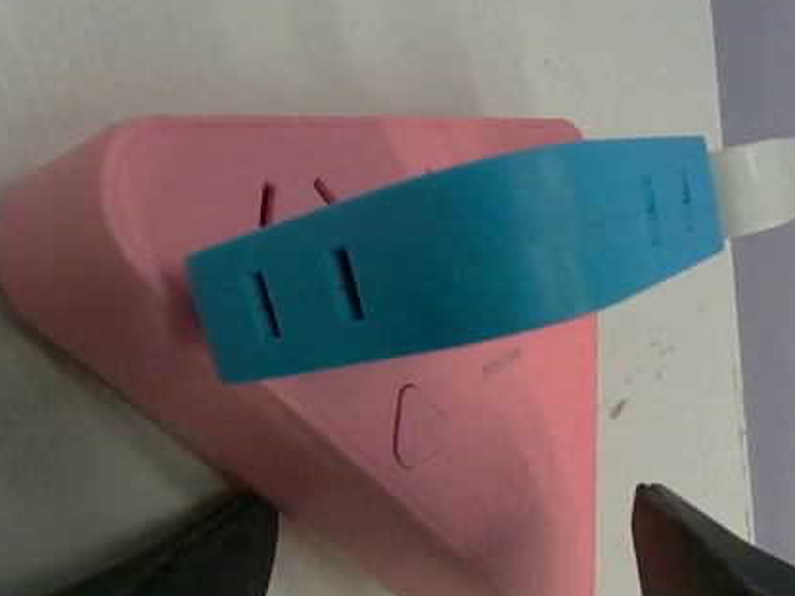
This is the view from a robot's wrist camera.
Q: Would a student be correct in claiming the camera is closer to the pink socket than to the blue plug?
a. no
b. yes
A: a
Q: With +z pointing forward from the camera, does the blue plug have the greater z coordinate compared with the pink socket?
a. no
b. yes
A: a
